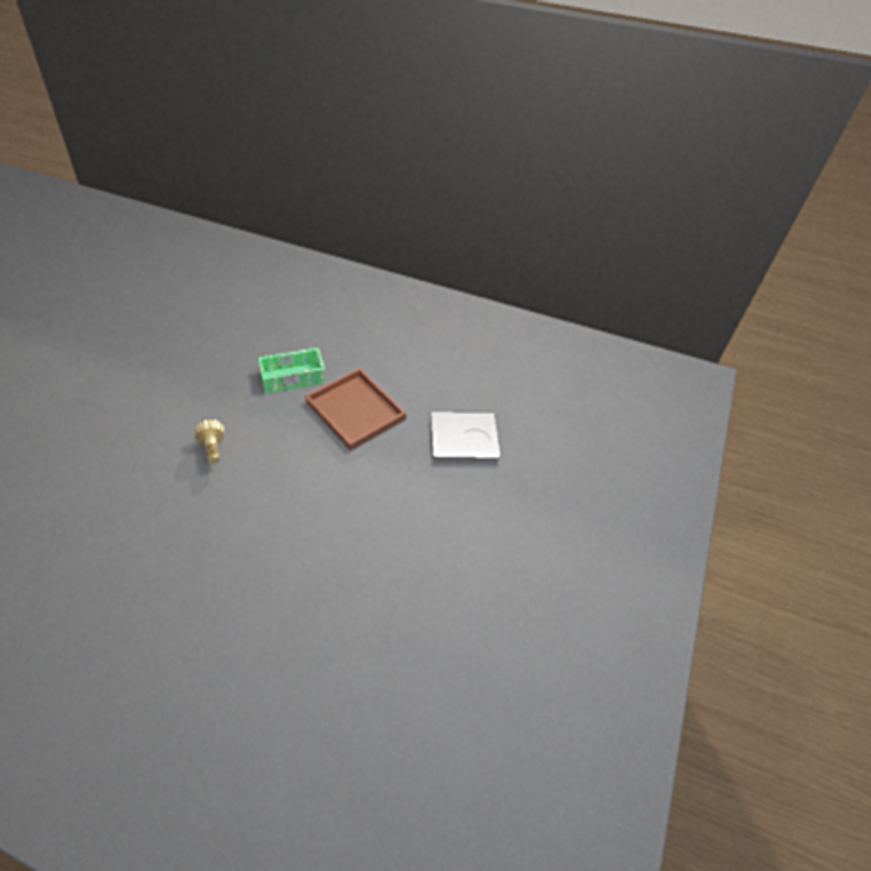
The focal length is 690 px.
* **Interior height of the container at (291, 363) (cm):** 3 cm
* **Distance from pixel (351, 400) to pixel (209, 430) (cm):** 20 cm
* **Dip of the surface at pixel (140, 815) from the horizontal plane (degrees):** 0 degrees
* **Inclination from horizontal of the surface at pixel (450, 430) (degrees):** 0 degrees
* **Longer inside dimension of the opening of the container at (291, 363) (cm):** 8 cm
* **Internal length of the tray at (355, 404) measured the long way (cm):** 10 cm
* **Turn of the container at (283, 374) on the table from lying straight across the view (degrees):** 18 degrees
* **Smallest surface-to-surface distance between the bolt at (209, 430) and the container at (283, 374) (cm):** 9 cm
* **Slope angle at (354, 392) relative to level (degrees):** 1 degree
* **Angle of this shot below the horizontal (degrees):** 50 degrees
